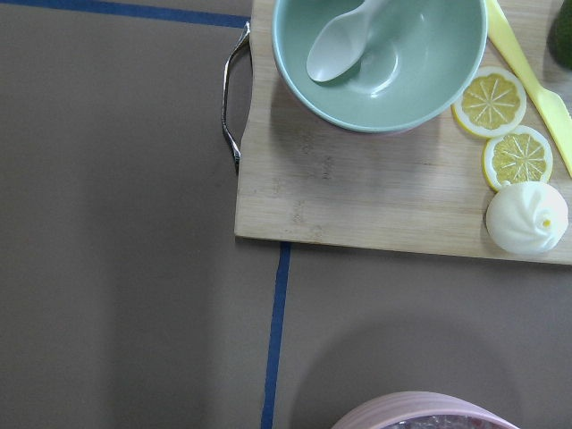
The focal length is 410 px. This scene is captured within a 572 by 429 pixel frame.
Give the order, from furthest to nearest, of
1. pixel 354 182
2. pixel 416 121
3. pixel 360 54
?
1. pixel 354 182
2. pixel 360 54
3. pixel 416 121

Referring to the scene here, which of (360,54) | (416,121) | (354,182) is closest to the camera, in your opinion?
(416,121)

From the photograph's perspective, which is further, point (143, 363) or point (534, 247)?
point (143, 363)

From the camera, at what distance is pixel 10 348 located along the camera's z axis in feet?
1.131

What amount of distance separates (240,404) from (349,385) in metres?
0.094

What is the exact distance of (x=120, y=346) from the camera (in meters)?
0.346

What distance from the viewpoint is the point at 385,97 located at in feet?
1.012

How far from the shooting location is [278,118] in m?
0.335

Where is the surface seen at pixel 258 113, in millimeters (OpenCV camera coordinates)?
(-23, -80, 335)

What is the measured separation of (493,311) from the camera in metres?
0.351

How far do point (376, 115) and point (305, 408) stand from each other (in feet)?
0.809

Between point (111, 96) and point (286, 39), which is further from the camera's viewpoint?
point (111, 96)

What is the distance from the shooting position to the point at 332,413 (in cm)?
35.1

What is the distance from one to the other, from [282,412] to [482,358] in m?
0.176

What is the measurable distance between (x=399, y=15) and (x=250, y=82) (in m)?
0.125

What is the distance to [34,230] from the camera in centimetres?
34.3

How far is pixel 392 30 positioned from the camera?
305 millimetres

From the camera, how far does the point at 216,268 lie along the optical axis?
347 millimetres

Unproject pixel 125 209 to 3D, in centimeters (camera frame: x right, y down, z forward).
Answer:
(-13.5, -0.3, 34.4)

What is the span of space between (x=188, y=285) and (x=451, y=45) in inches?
10.68

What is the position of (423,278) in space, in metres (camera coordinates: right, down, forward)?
(0.115, 0.055, 0.349)

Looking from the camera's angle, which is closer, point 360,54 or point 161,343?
point 360,54

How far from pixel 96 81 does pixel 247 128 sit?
13.1 centimetres
